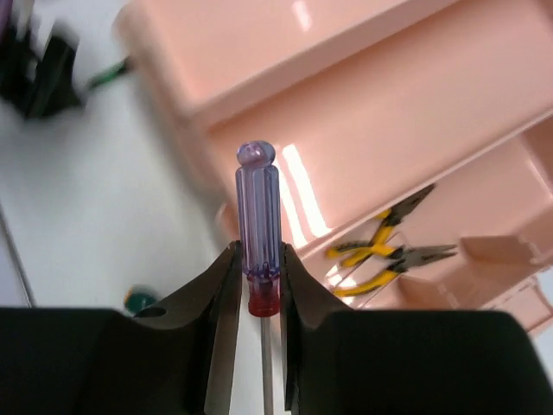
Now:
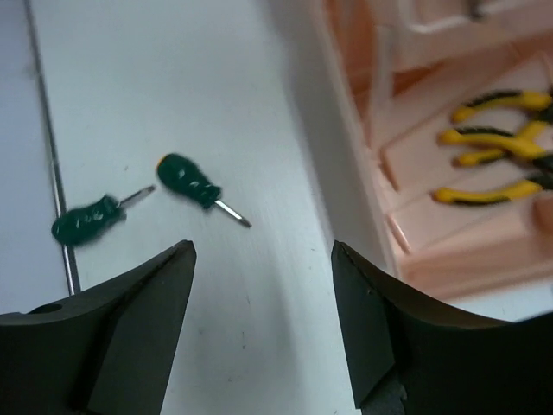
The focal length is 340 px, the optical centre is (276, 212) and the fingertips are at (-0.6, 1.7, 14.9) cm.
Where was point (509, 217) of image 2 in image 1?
[384, 295]
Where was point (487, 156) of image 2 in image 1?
[360, 258]
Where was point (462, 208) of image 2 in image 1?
[352, 297]
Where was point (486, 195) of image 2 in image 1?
[365, 286]
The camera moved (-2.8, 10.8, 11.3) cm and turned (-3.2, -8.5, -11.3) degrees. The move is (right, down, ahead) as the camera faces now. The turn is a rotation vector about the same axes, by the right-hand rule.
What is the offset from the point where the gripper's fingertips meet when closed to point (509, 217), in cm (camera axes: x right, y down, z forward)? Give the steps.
In image 1: (384, 295)
Lens distortion: small
Without the rotation = (384, 295) rotated by (3.2, 8.5, 11.3) degrees = (423, 305)
Disparity in y = 305 - 217 = 88 px
Pixels from centre = 305 - 212 = 93 px
Depth = (focal length × move down - pixels from centre × move ahead) / disparity = (340 × 10.8 - 93 × 11.3) / 88 = (3672 - 1050.9) / 88 = 2621.1 / 88 = 29.8 cm
Right of the camera ≈ 20.7 cm
Down from the camera ≈ 0.4 cm
From the fingertips = (right, down, depth) - fingertips = (20.7, 0.4, 29.8) - (-0.6, 1.7, 14.9) = (21.3, -1.3, 14.9) cm
If I closed now, would that point be between the fingertips? no
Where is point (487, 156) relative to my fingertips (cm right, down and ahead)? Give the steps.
In image 1: (360, 258)
Lens distortion: small
Without the rotation = (360, 258) rotated by (3.2, 8.5, 11.3) degrees = (405, 262)
Disparity in y = 262 - 156 = 106 px
Pixels from centre = 262 - 212 = 50 px
Depth = (focal length × move down - pixels from centre × move ahead) / disparity = (340 × 10.8 - 50 × 11.3) / 106 = (3672 - 565) / 106 = 3107 / 106 = 29.3 cm
Right of the camera ≈ 18.5 cm
Down from the camera ≈ -4.9 cm
From the fingertips = (right, down, depth) - fingertips = (18.5, -4.9, 29.3) - (-0.6, 1.7, 14.9) = (19.1, -6.6, 14.4) cm
If I closed now, would that point be between the fingertips? no
